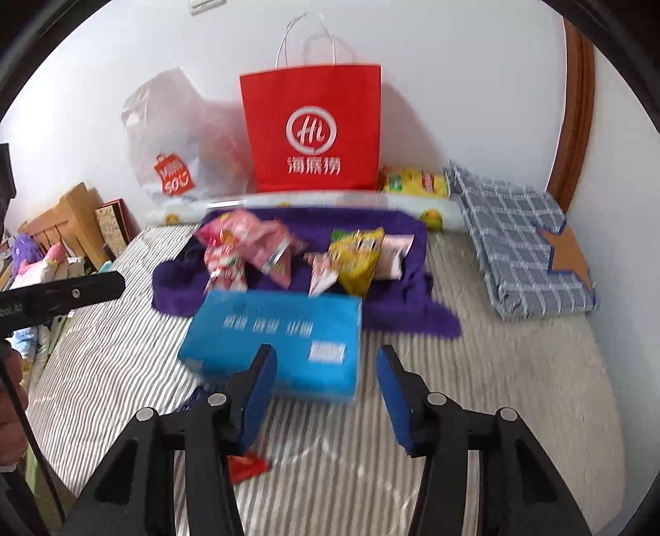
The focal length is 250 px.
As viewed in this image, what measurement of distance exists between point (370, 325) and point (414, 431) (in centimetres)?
20.0

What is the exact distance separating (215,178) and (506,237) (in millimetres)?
526

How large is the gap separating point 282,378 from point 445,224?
0.361 m

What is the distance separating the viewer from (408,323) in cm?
25.6

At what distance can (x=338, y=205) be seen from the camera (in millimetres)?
399

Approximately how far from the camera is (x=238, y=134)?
1.469 feet

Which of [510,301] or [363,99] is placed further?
[363,99]

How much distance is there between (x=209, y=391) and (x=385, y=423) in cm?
17.0

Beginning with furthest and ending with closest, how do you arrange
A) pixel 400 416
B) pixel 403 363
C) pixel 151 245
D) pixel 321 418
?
1. pixel 151 245
2. pixel 403 363
3. pixel 321 418
4. pixel 400 416

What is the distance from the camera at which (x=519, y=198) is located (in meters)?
0.377

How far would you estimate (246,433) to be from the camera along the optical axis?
6.2cm

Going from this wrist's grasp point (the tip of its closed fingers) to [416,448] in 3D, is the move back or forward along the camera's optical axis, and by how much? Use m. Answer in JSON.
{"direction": "back", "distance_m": 0.069}

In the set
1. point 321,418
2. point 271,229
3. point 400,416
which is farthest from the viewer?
point 271,229

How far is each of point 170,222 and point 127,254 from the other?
0.119 m

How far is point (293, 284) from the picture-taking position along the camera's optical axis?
32.0 centimetres

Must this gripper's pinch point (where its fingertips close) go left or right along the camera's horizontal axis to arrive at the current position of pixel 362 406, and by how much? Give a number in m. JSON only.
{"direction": "right", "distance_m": 0.032}

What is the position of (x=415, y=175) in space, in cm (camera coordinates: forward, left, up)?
(46.0, -18.3, 22.7)

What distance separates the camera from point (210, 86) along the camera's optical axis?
0.380m

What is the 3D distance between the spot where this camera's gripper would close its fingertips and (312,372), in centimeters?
5.8

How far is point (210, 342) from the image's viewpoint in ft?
0.643

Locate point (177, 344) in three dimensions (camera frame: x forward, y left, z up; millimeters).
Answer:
(262, 179, -70)

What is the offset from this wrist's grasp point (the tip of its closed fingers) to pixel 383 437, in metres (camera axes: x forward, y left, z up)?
(0.059, -0.049, -0.094)

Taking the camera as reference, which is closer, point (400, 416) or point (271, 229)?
point (400, 416)

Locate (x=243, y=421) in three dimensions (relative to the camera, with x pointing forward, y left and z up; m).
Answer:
(0.063, 0.024, -0.039)

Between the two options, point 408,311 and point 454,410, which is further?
point 408,311

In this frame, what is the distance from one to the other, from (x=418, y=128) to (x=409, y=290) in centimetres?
36.8

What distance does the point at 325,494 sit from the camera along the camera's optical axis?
154 mm
